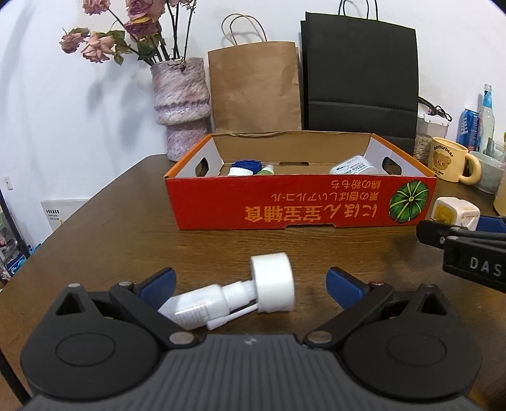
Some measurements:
Shove the yellow mug @ (448, 156) away from the vase @ (182, 93): does it go left or right in this picture?
[A] left
[B] right
[B] right
Within the frame, could more equal-width items be lined up side by side to the right of the yellow mug @ (448, 156) than to its left?
[A] yes
[B] no
[B] no
